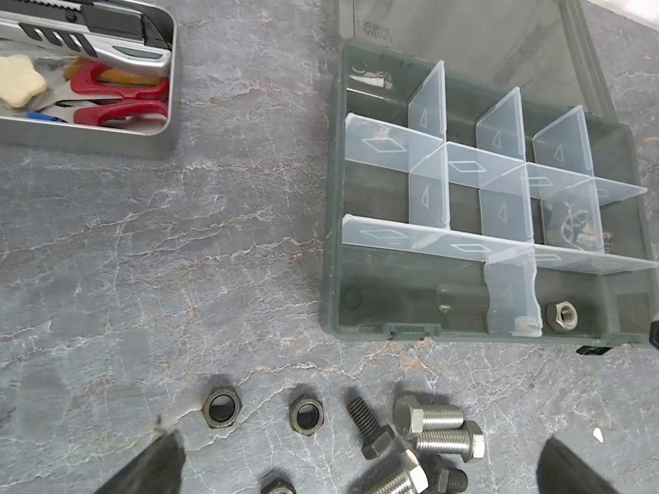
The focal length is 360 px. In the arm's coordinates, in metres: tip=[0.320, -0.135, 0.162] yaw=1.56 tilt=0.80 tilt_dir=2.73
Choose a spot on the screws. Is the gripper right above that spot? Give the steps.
Screws: pixel (436, 417)
Spot straight below the gripper: (269, 391)
Gap right in the picture ≈ 0.113 m
Gap up in the picture ≈ -0.019 m
Picture right, in the arm's axes = (cos(yaw), sin(yaw)) = (cos(1.56), sin(1.56)) = (0.011, 1.000)
Picture up, in the arm's axes = (-sin(yaw), cos(yaw)) = (-1.000, 0.011)
Move = gap right * picture right + gap up * picture up = 0.113 * (0.011, 1.000) + (-0.019) * (-1.000, 0.011) = (0.020, 0.113) m
Target = tip + move = (0.320, -0.135) + (0.020, 0.113) = (0.340, -0.022) m
Length of the move = sqrt(0.020^2 + 0.113^2) = 0.115 m
Lined up (within 0.02 m)? 0.115 >= 0.02, so no
